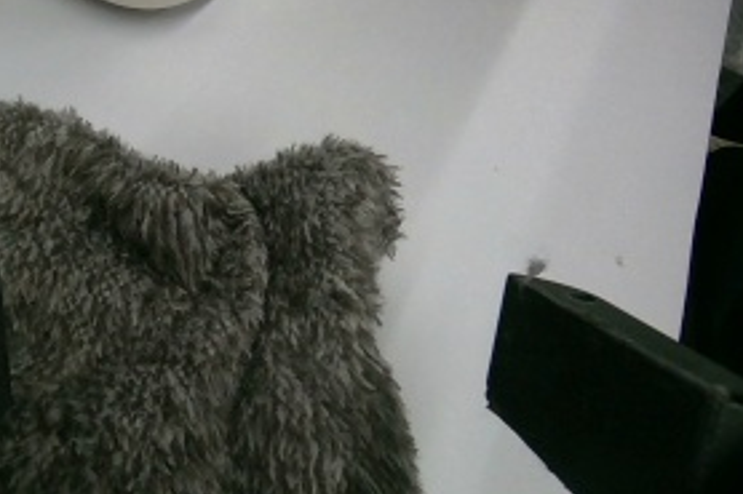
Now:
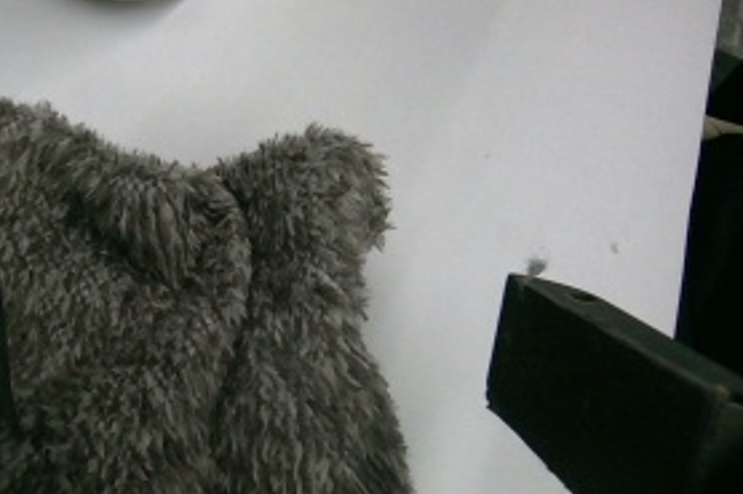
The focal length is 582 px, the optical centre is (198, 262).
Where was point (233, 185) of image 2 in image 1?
[251, 193]
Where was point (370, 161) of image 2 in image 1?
[384, 172]
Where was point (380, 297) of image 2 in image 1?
[392, 304]
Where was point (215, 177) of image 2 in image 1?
[233, 184]
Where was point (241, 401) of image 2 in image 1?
[258, 402]
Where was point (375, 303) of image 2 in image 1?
[387, 309]
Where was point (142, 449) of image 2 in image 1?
[165, 445]
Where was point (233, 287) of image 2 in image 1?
[251, 291]
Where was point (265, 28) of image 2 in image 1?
[281, 40]
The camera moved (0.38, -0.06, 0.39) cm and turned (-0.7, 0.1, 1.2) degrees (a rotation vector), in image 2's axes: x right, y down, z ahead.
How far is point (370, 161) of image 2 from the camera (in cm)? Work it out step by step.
In image 1: (384, 172)
Lens distortion: small
Corrected for the turn = (384, 172) rotated by (0.7, -0.1, -1.2) degrees = (381, 161)
Disparity in x = 381 - 370 = 11 px
Pixels from centre = 381 - 198 = 183 px
Depth = (focal length · move right - pixels from centre · move ahead) / disparity = (582 · 0.38 - 183 · 0.39) / 11 = (221.16 - 71.37) / 11 = 149.79 / 11 = 13.6 cm
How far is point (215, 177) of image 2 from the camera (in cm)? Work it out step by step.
In image 1: (233, 184)
Lens distortion: small
Corrected for the turn = (233, 184) rotated by (0.7, -0.1, -1.2) degrees = (230, 176)
Disparity in x = 230 - 215 = 15 px
Pixels from centre = 230 - 198 = 32 px
Depth = (focal length · move right - pixels from centre · move ahead) / disparity = (582 · 0.38 - 32 · 0.39) / 15 = (221.16 - 12.48) / 15 = 208.68 / 15 = 13.9 cm
